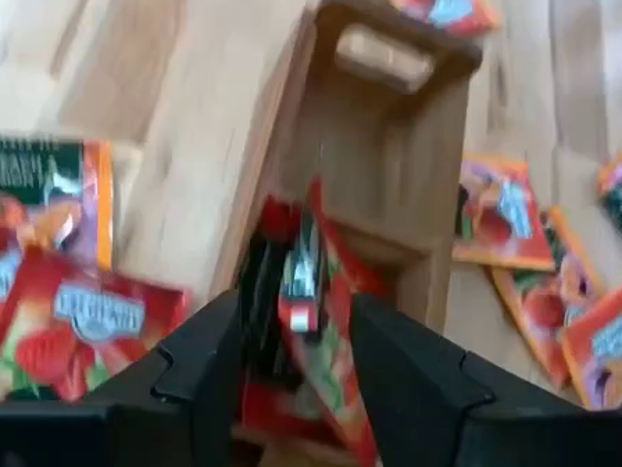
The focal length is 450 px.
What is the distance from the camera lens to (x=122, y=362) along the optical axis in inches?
6.39

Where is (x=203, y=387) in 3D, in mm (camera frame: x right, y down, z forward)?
(-15, 21, 61)

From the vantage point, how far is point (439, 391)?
67 mm

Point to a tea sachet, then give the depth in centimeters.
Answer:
(306, 296), 13.7 centimeters

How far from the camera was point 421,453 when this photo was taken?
0.240 ft

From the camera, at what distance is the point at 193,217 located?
0.631ft

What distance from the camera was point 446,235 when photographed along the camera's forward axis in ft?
0.58

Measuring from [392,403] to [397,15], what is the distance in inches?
5.97

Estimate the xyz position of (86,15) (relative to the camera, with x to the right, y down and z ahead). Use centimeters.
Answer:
(-10.4, -10.1, 19.8)

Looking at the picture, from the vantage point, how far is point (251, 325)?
13.6cm

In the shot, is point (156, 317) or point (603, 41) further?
point (603, 41)

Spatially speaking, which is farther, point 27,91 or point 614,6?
point 614,6

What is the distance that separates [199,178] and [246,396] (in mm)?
104

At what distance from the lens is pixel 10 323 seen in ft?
0.49

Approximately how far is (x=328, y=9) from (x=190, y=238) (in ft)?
0.35

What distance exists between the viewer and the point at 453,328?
0.736ft

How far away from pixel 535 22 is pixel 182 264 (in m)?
0.27
